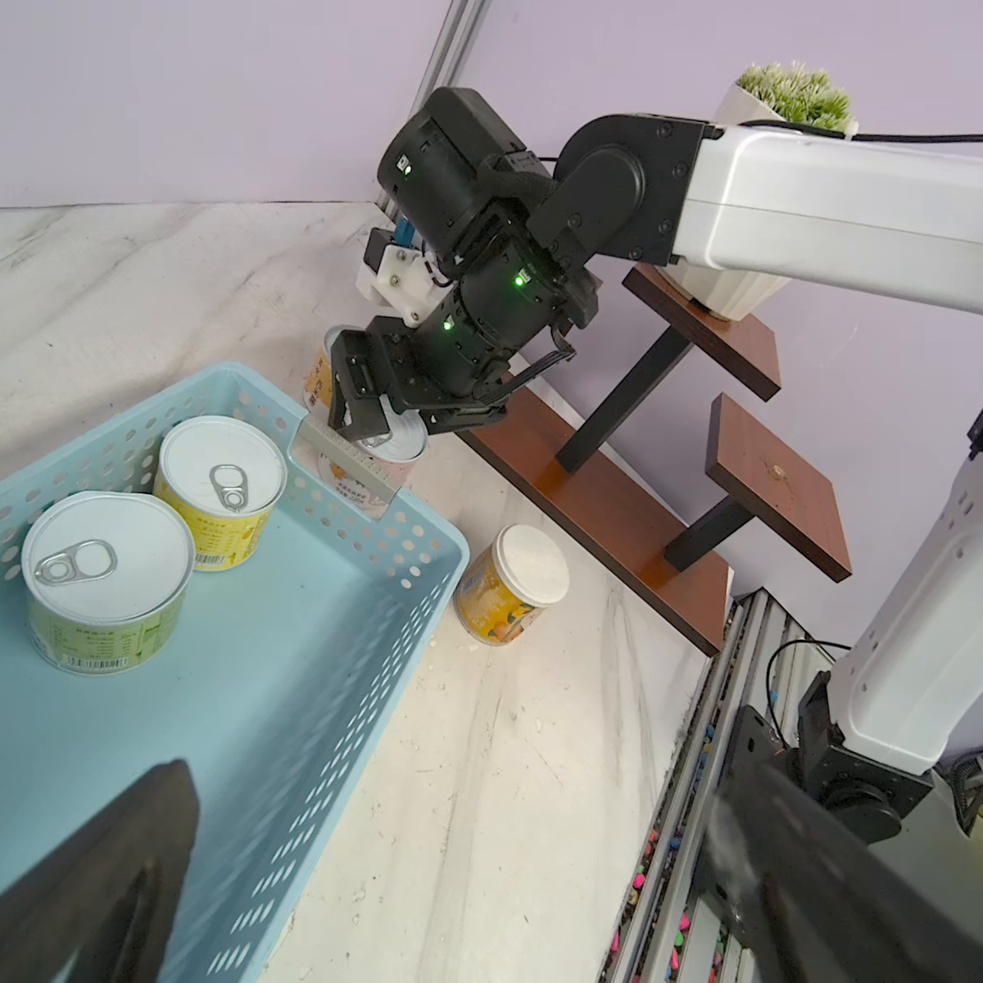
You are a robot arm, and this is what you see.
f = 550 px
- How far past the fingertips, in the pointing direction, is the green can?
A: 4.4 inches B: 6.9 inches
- B
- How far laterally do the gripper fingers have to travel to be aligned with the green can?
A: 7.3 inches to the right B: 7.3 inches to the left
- B
